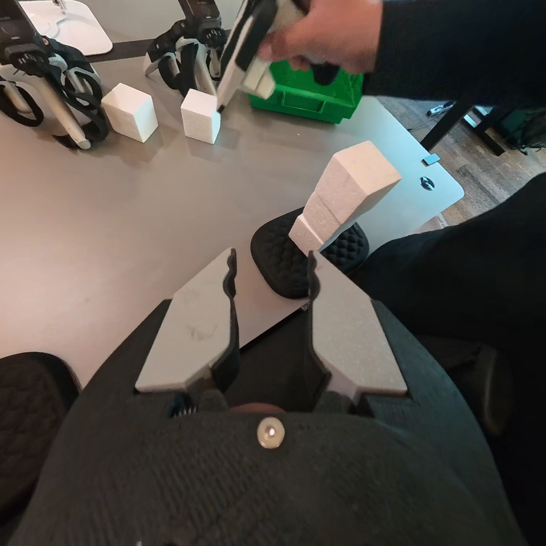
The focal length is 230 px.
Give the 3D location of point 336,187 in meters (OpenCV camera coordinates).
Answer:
(0.061, -0.082, 0.219)

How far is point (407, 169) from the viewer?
18.78 inches

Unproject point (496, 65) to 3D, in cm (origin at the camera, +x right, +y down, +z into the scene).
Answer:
(21.8, -20.2, 22.4)

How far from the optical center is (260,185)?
1.274 feet

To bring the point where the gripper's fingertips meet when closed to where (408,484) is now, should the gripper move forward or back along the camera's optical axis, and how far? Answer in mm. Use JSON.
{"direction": "back", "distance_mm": 110}

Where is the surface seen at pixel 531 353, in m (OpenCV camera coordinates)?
(0.132, 0.041, 0.118)

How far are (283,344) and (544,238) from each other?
0.831 ft

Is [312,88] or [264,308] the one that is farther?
[312,88]

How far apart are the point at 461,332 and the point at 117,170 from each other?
453 millimetres

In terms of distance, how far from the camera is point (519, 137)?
6.352 feet

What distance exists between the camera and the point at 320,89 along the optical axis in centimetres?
51.4

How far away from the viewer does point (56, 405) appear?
223 millimetres

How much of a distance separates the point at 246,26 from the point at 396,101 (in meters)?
2.384

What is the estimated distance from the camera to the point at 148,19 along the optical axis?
48.5 centimetres

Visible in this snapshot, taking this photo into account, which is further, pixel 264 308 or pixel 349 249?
pixel 349 249

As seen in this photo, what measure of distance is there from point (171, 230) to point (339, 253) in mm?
249

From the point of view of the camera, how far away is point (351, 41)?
24.2 cm

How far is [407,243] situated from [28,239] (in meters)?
0.493

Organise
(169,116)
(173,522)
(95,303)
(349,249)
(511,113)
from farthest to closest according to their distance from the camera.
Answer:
(511,113) > (169,116) > (349,249) > (95,303) > (173,522)

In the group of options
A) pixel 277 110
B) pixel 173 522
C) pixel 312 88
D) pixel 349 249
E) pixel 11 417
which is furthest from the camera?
pixel 312 88

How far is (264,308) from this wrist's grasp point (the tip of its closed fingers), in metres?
0.175

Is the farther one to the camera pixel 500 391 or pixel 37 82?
pixel 37 82

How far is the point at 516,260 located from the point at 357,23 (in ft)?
0.884

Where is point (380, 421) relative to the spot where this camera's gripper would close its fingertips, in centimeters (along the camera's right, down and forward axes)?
(2.6, 5.1, -9.7)

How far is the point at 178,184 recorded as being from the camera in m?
0.357

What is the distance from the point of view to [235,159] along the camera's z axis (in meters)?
0.398

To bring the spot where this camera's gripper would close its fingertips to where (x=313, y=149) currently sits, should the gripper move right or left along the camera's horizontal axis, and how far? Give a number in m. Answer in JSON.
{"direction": "right", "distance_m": 0.078}
